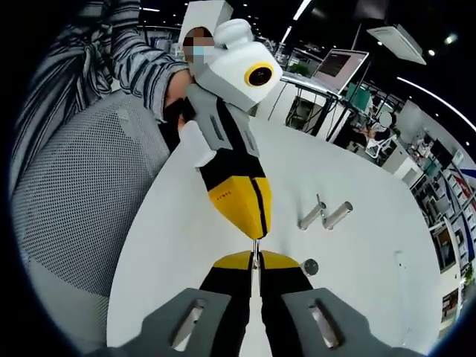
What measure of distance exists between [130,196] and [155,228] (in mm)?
82

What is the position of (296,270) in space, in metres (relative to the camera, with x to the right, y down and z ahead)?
(0.028, 0.049, 0.075)

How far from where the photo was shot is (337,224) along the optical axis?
270mm

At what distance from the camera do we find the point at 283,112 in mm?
1794

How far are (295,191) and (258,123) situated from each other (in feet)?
0.878

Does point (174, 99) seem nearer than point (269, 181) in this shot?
Yes

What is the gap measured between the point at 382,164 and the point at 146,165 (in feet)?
12.362

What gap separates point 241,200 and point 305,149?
15.52 inches

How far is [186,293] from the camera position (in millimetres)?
52

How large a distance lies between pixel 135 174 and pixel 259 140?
0.302 meters

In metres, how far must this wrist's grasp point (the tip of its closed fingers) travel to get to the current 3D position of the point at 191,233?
0.109

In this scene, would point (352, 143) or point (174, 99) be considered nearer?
point (174, 99)

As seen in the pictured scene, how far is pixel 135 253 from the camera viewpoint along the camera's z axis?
0.499ft

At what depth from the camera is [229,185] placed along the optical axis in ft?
0.321

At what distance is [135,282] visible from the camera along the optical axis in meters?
0.127

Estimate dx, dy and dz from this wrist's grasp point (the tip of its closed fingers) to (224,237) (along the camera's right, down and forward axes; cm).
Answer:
(-3.6, 1.5, 8.1)

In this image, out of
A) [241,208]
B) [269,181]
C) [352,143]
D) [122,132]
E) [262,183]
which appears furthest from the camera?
[352,143]

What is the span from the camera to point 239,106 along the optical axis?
15.1 cm

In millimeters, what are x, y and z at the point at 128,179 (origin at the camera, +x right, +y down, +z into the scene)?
(-197, -4, 206)

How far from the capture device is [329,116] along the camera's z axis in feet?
5.396

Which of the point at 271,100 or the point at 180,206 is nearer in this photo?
the point at 180,206

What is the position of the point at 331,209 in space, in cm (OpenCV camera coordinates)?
(17.5, 5.8, 29.2)

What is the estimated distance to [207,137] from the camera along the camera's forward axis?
0.321 ft

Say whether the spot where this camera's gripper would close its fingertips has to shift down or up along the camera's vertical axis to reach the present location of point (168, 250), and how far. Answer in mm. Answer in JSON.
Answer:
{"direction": "down", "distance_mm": 26}

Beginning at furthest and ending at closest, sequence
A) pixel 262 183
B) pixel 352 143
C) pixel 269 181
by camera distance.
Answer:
pixel 352 143 → pixel 269 181 → pixel 262 183

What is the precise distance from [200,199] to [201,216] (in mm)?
31

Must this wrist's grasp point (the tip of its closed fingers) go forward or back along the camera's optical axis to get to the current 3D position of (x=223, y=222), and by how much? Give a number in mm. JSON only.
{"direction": "forward", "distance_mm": 96}
